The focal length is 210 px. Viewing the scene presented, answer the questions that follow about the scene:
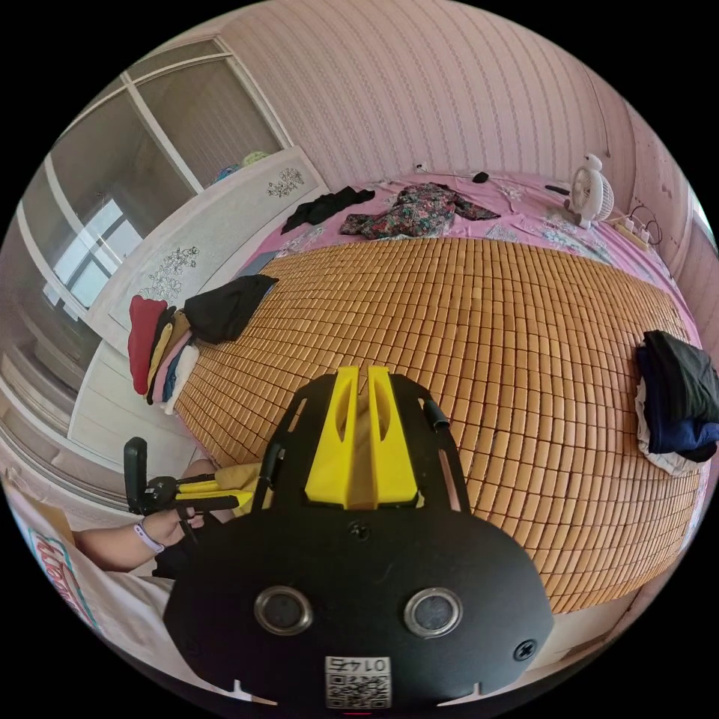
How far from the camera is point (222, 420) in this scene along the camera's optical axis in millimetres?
487

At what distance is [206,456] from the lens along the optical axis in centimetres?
47.5

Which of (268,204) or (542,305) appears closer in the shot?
(542,305)

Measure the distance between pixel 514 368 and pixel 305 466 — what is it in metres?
0.39

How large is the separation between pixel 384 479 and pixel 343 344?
1.401ft

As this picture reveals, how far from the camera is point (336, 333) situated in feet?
1.65

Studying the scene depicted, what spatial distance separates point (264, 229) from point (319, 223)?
40.2 centimetres

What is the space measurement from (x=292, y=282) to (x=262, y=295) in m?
0.13

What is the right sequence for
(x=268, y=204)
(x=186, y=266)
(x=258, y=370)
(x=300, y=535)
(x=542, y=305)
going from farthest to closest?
(x=268, y=204) → (x=186, y=266) → (x=258, y=370) → (x=542, y=305) → (x=300, y=535)

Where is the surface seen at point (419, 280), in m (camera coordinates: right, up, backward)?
(0.151, 0.224, -0.505)

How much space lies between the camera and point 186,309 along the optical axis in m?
0.63

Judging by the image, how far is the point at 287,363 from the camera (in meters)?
0.50

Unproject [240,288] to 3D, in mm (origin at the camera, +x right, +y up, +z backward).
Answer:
(-411, 268, -622)

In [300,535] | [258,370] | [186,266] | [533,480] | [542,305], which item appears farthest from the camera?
[186,266]

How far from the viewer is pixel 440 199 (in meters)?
0.64

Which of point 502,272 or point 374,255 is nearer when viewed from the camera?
point 502,272

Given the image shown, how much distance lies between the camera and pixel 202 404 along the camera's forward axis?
55.6 centimetres

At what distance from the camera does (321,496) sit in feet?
0.19

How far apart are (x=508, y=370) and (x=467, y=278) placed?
0.26 meters

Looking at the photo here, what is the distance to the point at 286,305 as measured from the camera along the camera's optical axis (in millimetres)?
647

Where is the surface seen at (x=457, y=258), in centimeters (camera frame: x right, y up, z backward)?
(26.9, 30.1, -50.3)

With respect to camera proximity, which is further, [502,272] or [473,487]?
[502,272]

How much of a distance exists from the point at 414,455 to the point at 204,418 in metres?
0.68
